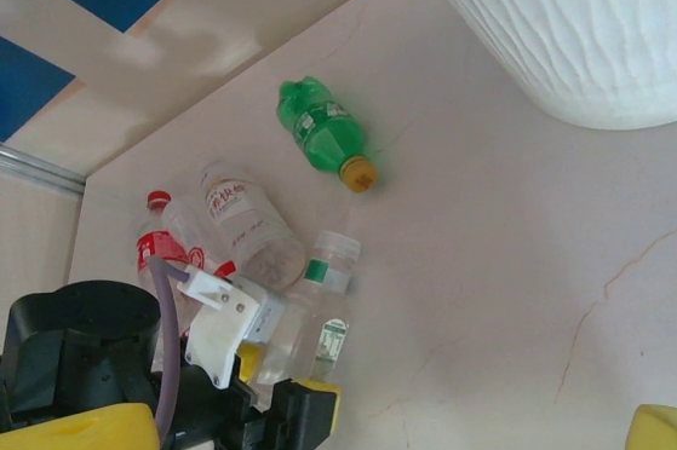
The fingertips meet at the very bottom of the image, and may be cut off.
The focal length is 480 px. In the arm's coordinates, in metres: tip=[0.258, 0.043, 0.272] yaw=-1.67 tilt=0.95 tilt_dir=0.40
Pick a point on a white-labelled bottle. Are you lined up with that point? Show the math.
White-labelled bottle: at (248, 223)
Where the gripper would land if it went straight down: (617, 426)
Gap right in the image ≈ -0.299 m
Gap up in the image ≈ 0.186 m
Image right, in the arm's axes = (cos(yaw), sin(yaw)) = (cos(-1.67), sin(-1.67)) = (-0.099, -0.995)
Image up, in the arm's axes = (-sin(yaw), cos(yaw)) = (0.995, -0.099)
Move = gap right · image right + gap up · image up = -0.299 · (-0.099, -0.995) + 0.186 · (0.995, -0.099) = (0.215, 0.279) m
New position = tip + move = (0.258, 0.043) + (0.215, 0.279) = (0.473, 0.322) m
Length of the move = √(0.215² + 0.279²) = 0.352 m
Lined up (within 0.02 m)? 0.352 ≥ 0.02, so no
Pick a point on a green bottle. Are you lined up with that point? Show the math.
Green bottle: at (317, 132)
Where the gripper would land if it went straight down: (617, 426)
Gap right in the image ≈ -0.216 m
Gap up in the image ≈ 0.261 m
Image right, in the arm's axes = (cos(yaw), sin(yaw)) = (cos(-1.67), sin(-1.67)) = (-0.099, -0.995)
Image up, in the arm's axes = (-sin(yaw), cos(yaw)) = (0.995, -0.099)
Move = gap right · image right + gap up · image up = -0.216 · (-0.099, -0.995) + 0.261 · (0.995, -0.099) = (0.281, 0.189) m
New position = tip + move = (0.258, 0.043) + (0.281, 0.189) = (0.539, 0.232) m
Length of the move = √(0.281² + 0.189²) = 0.339 m
Lined up (within 0.02 m)? 0.339 ≥ 0.02, so no
